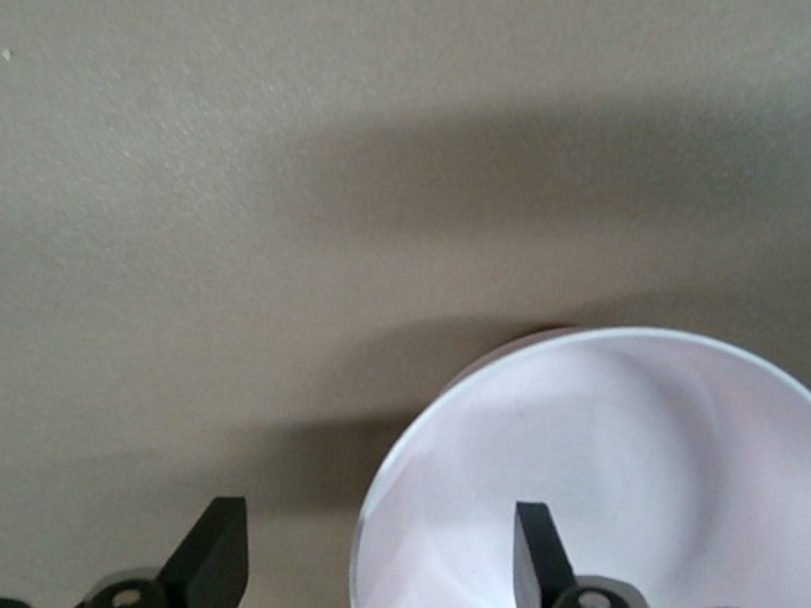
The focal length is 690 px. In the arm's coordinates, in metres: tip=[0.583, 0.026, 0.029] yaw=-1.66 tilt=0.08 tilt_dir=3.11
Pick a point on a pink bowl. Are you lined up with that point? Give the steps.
Pink bowl: pixel (649, 469)
Going straight down, the gripper lands at: (379, 559)
Error right in the picture ≈ 0.074 m
Error up in the picture ≈ 0.009 m
Picture right, in the arm's axes = (cos(yaw), sin(yaw)) = (cos(-1.66), sin(-1.66)) = (-0.089, -0.996)
Picture up, in the arm's axes = (-sin(yaw), cos(yaw)) = (0.996, -0.089)
Move = error right × picture right + error up × picture up = 0.074 × (-0.089, -0.996) + 0.009 × (0.996, -0.089) = (0.002, -0.075) m
Goal = tip + move = (0.583, 0.026) + (0.002, -0.075) = (0.585, -0.049) m
Distance to move = √(0.002² + (-0.075)²) = 0.075 m
Lined up (within 0.02 m)? 0.075 ≥ 0.02, so no
